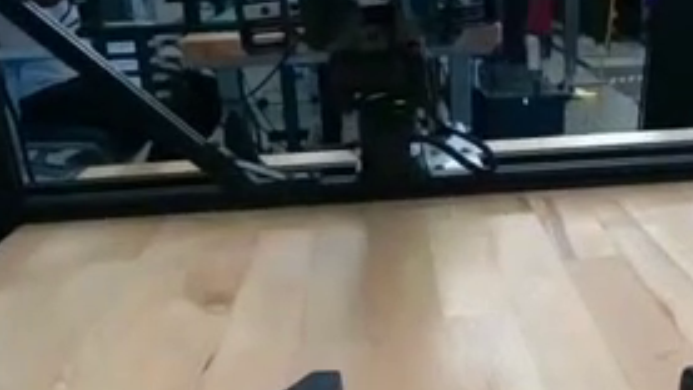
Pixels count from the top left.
> What's the distance between pixel [381, 313] and pixel [489, 211], in centimeters? Roughly is fine. Leave out the unit.
21
> For this image, determine the depth of pixel [386, 123]. In centimeters, please. Roughly is fine. Leave out the unit.
73
> Is pixel [489, 386] more in the foreground than pixel [489, 211]? (yes/no)
Yes
> Pixel [381, 313] and pixel [489, 178]: which one is nearer to the camera?
pixel [381, 313]
